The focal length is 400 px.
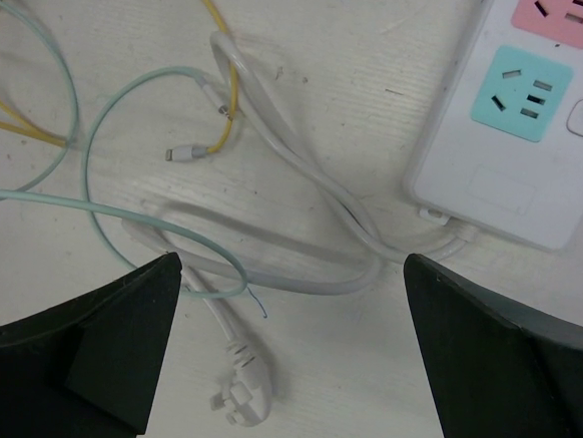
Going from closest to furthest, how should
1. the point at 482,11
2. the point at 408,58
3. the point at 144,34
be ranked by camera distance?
the point at 482,11 < the point at 408,58 < the point at 144,34

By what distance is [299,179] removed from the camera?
8.86 inches

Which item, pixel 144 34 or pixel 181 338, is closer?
pixel 144 34

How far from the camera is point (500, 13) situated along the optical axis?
0.556 ft

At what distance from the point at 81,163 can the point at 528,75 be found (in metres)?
0.249

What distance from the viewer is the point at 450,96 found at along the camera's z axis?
179 mm

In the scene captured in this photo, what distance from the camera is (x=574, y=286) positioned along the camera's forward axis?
0.210m

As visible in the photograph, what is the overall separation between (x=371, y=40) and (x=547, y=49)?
3.22 inches

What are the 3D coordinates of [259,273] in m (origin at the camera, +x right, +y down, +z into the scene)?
(-0.019, 0.032, 0.238)

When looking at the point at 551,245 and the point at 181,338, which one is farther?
the point at 181,338

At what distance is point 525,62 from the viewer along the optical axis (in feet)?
0.559

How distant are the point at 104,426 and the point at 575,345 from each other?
0.099m

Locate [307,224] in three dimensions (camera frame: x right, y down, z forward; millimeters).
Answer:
(9, 3, 229)

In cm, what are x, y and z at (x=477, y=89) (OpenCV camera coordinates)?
(8.4, -5.8, 17.5)

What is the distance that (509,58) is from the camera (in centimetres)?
17.1

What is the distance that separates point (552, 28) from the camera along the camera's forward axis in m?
0.167

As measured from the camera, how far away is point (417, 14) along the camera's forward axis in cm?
20.0

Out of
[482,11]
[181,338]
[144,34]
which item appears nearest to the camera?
[482,11]

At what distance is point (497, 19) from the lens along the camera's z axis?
170mm

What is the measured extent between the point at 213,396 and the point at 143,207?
12.4 centimetres

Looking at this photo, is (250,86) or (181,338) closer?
(250,86)

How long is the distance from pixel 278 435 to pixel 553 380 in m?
0.228

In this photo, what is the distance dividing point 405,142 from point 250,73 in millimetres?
93
